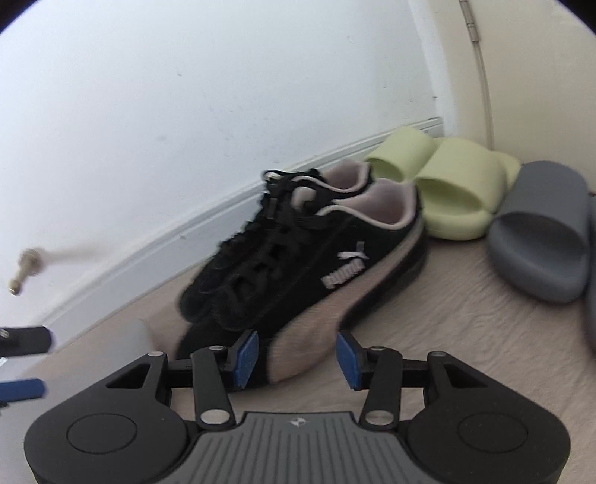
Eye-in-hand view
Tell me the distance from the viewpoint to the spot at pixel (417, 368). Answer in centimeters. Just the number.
8.0
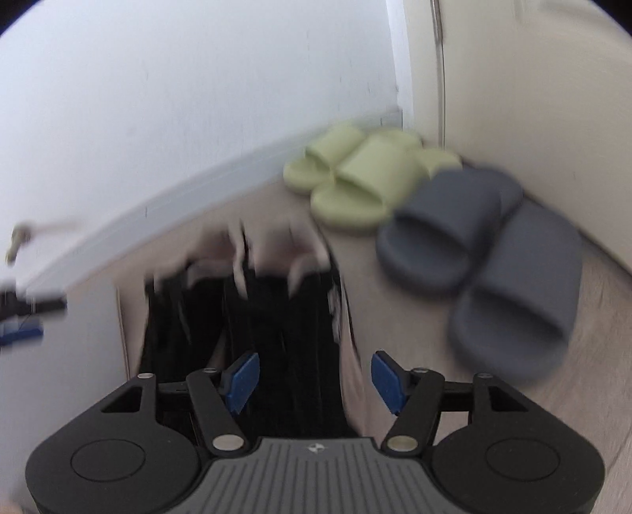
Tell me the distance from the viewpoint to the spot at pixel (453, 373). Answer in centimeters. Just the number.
20.7
